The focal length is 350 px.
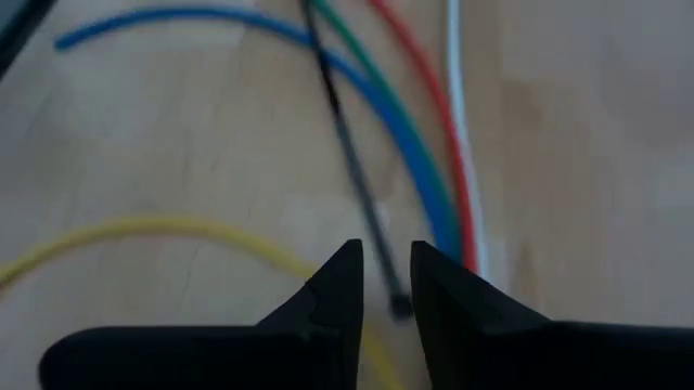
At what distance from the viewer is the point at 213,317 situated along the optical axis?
13.1cm

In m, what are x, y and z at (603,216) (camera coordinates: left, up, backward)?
(-0.102, -0.009, -0.140)

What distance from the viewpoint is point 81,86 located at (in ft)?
0.585

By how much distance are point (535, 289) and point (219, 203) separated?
13.0 centimetres

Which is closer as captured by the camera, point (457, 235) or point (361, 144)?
point (457, 235)

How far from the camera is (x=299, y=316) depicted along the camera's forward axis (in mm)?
61

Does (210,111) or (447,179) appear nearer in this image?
(447,179)

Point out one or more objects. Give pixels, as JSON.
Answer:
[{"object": "thin black wire", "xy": [352, 163]}]

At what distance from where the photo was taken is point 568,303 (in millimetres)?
126

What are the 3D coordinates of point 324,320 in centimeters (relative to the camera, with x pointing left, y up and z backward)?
(0.4, -2.2, -6.0)

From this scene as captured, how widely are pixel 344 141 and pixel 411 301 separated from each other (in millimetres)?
71

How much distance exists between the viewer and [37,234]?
15.1cm

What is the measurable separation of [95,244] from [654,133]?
0.796 feet

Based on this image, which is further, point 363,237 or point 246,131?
point 246,131

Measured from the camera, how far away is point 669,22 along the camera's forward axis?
0.167 metres

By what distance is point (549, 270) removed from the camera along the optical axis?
0.432 ft

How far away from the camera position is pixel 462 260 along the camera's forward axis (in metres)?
0.130

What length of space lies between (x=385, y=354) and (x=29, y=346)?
0.436 ft
